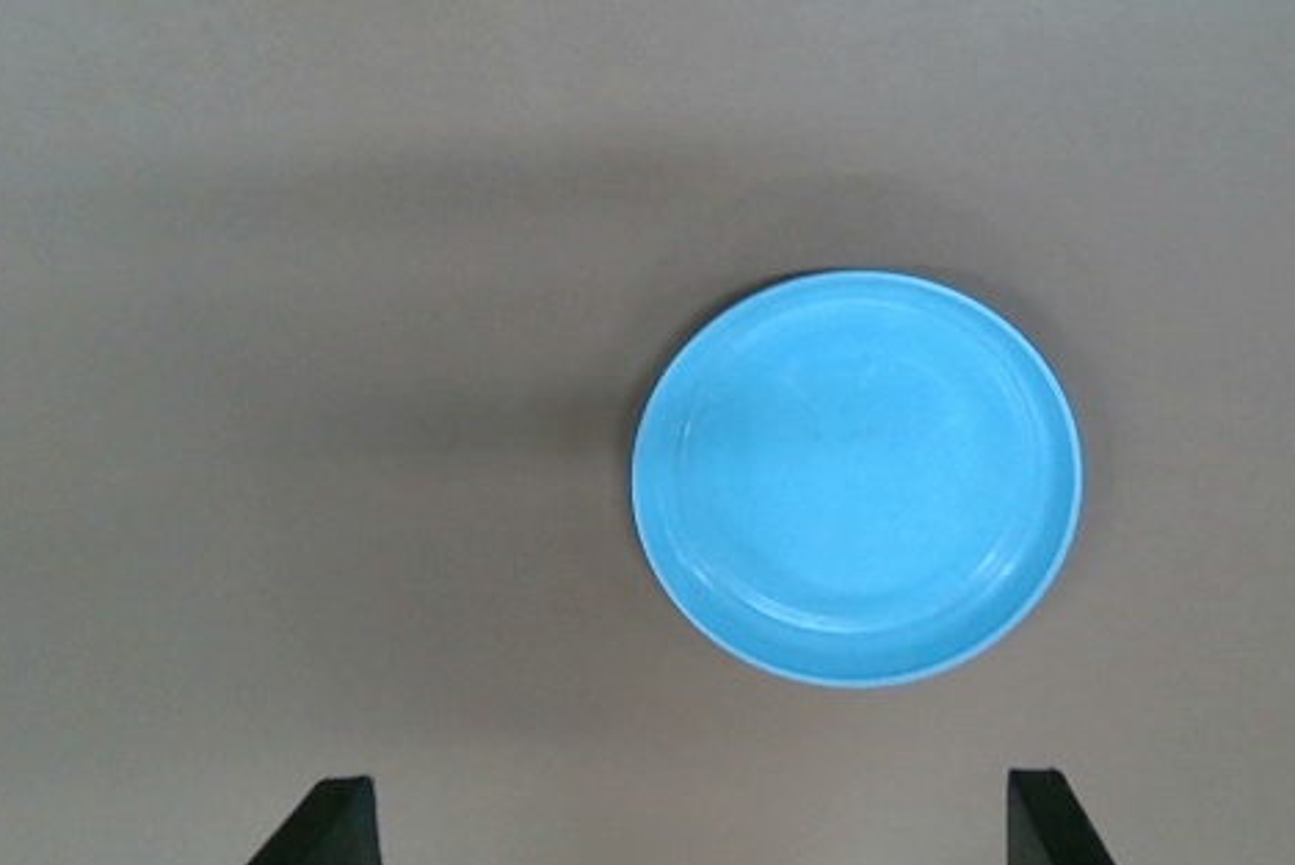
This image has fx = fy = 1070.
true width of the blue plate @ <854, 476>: 19.6 centimeters.
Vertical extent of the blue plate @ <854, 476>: 1.9 centimeters.
